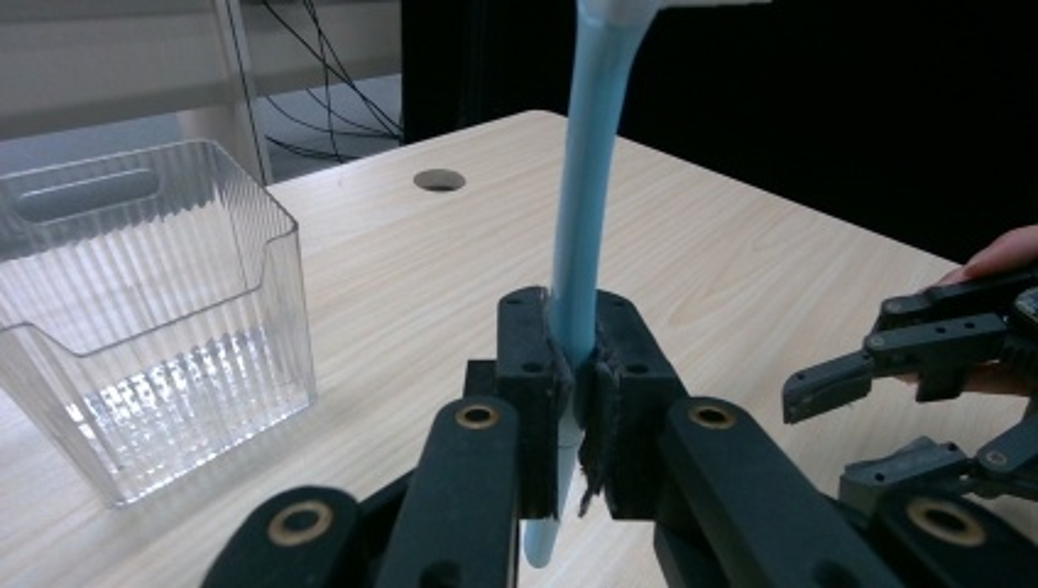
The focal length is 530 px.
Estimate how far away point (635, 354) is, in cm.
8.3
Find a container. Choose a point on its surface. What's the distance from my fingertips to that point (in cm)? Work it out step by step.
Where the fingertips would meet: pixel (567, 324), depth ≈ 11.2 cm
Container: pixel (157, 361), depth ≈ 20.0 cm
Ahead = object depth − fingertip depth = 20.0 − 11.2 = 8.8 cm
Right of the fingertips ≈ -14.7 cm
Down from the fingertips ≈ 1.9 cm
Straight-line distance = √(ahead² + right² + down²) = √(8.8² + (-14.7)² + 1.9²) = 17.2 cm
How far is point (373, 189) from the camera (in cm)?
47.9
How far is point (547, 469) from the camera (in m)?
0.081
